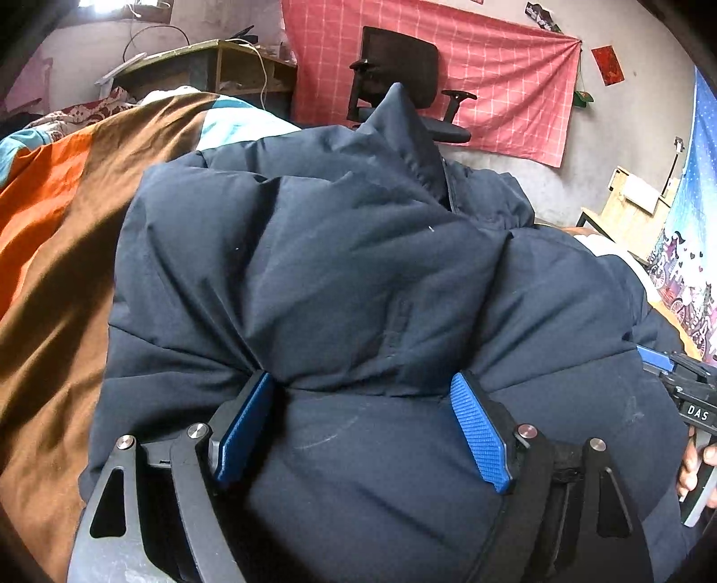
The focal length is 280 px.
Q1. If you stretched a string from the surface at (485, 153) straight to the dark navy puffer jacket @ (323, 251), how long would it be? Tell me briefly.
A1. I'd say 1.860 meters.

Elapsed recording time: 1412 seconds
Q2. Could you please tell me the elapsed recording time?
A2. 1412 seconds

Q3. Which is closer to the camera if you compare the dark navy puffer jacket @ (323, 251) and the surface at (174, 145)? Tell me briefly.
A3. It's the dark navy puffer jacket @ (323, 251).

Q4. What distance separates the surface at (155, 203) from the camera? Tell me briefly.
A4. It's 0.106 meters away.

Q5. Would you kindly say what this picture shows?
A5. It shows a dark padded jacket lying on a colourful striped cover in a room, with black and blue gripper jaws in front of it.

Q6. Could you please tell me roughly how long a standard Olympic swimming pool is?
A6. A standard Olympic swimming pool is 50 metres long.

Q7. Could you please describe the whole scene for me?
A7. A dark puffy garment fills the middle of the view, resting on a cover with brown, orange and light blue areas, while gripper jaws with blue pads reach in from the bottom. Part of a hand and another blue-padded device are visible at the right edge. Behind them are a black office chair, a desk and a red checked cloth hanging on a pale wall.

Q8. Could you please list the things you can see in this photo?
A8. I can see a dark navy padded jacket, black gripper jaws with blue pads, a black office chair, a desk, a red checked cloth on the wall and a colourful striped bedspread.

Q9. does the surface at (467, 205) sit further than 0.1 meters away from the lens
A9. yep

